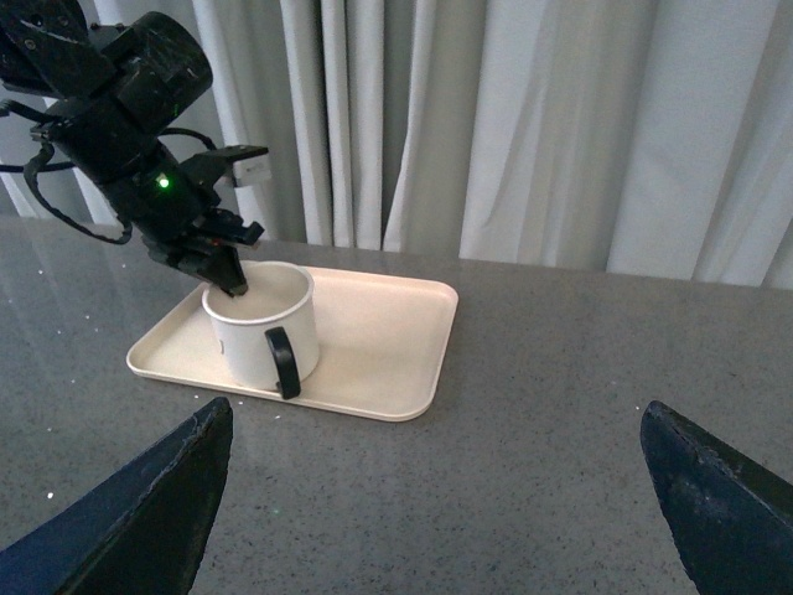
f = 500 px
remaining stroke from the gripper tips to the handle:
0.251 meters.
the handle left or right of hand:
Left.
